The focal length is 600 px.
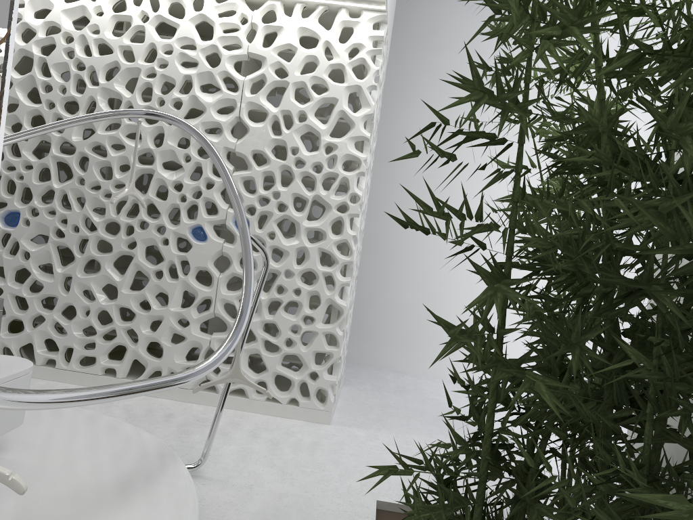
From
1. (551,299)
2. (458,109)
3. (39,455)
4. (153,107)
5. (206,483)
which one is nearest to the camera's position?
(551,299)

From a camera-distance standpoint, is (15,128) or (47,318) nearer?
(47,318)

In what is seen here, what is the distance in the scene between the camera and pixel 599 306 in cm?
174

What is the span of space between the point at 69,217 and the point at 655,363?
4.35 m

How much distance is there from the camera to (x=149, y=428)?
3.96m

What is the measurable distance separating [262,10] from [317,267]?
197 cm

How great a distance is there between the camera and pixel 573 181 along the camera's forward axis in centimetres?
222

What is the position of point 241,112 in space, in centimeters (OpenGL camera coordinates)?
(-79, 111, -453)

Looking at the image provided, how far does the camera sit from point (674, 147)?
5.27 ft

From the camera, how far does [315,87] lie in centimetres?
562

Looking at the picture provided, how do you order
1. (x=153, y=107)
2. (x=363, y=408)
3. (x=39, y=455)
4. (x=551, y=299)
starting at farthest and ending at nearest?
1. (x=363, y=408)
2. (x=153, y=107)
3. (x=39, y=455)
4. (x=551, y=299)

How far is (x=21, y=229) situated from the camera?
15.3 ft

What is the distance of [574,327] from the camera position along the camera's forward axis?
58.7 inches

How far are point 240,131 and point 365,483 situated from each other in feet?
9.60

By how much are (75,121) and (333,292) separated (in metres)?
2.11

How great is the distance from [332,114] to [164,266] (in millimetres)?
1726

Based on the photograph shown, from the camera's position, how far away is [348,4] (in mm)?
4399

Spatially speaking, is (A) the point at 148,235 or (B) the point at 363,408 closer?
(A) the point at 148,235

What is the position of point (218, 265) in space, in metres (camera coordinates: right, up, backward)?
(-1.03, -0.05, -4.86)

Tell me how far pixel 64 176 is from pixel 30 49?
258 centimetres

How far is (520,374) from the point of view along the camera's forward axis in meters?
1.48

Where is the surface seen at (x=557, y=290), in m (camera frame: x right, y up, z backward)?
(0.85, -0.12, -2.43)

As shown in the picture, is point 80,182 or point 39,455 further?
point 80,182
